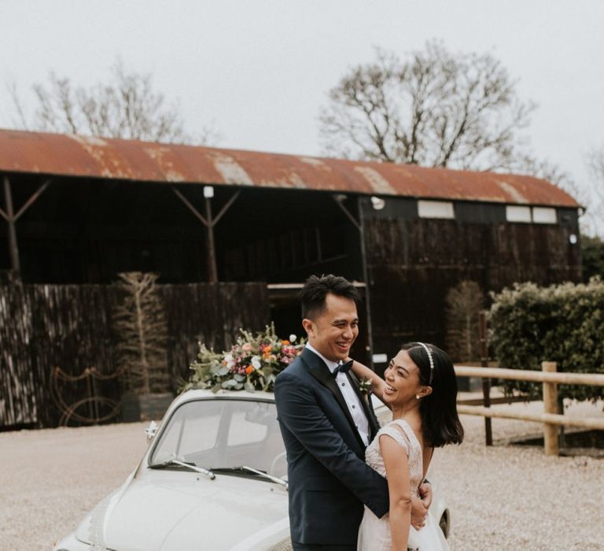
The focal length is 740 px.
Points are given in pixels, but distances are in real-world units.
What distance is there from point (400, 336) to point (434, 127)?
720 inches

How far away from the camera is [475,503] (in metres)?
7.03

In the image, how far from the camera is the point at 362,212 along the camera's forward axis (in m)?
22.0

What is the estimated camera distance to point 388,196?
22.1 m

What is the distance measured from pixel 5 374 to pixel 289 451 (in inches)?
557

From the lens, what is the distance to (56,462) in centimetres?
1073

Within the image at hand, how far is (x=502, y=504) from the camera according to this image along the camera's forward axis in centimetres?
698

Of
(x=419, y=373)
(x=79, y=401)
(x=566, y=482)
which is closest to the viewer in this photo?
(x=419, y=373)

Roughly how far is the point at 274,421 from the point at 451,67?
120 feet

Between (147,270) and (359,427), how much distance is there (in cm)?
2411

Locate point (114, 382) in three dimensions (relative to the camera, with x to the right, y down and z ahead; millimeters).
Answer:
(-4247, 2413, 16750)

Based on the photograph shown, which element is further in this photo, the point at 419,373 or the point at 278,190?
the point at 278,190

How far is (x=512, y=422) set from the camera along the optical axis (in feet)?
42.7

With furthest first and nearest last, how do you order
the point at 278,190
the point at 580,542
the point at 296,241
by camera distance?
the point at 296,241 > the point at 278,190 > the point at 580,542

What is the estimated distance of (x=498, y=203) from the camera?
24359mm

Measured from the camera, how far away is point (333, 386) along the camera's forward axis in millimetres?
2760

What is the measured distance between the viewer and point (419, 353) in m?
2.70

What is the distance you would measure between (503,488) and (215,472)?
480cm

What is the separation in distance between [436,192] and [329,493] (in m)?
21.3

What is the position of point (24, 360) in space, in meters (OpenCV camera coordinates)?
(-5.89, 1.81, 15.70)

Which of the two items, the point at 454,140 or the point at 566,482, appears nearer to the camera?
the point at 566,482

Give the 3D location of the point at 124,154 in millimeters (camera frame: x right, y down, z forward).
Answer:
(-4484, -3052, 18703)

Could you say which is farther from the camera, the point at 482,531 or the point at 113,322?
the point at 113,322
